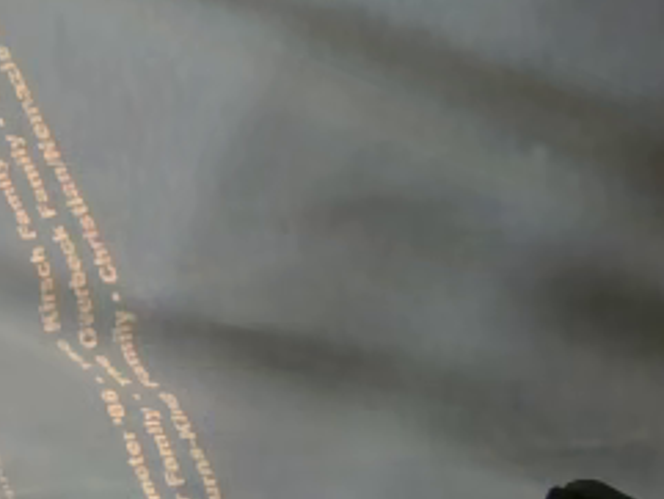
[request] How far away from the viewer does point (125,312) sit?
[reply] approx. 20.7 centimetres
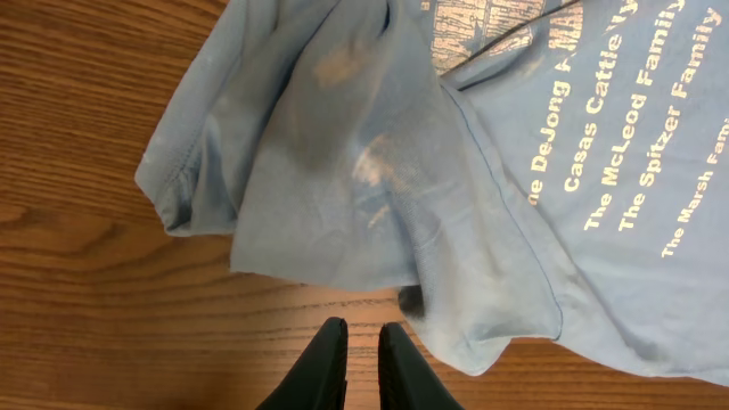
[request] How far away from the viewer does point (468,355) sit?
[reply] approx. 20.1 centimetres
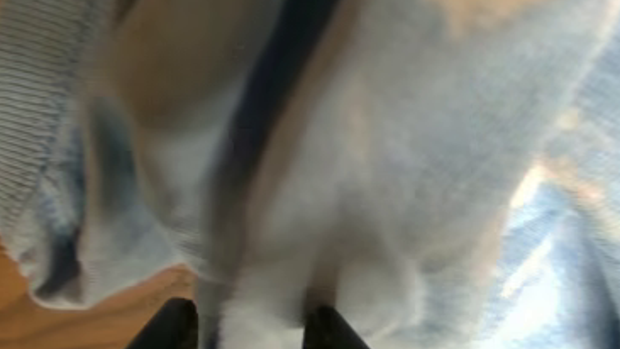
[request] How far away from the viewer does point (332,310) sit?
[reply] approx. 8.9 centimetres
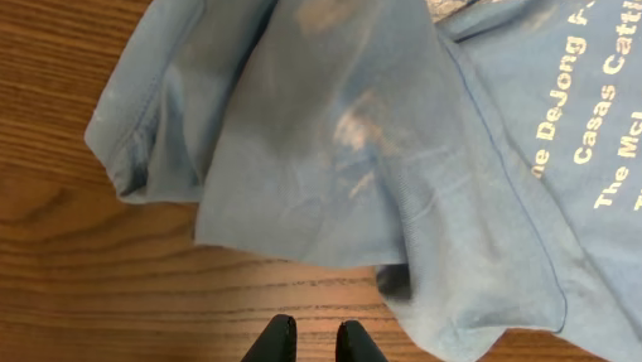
[request] How far away from the viewer does point (140,29) sit?
[reply] approx. 15.8 centimetres
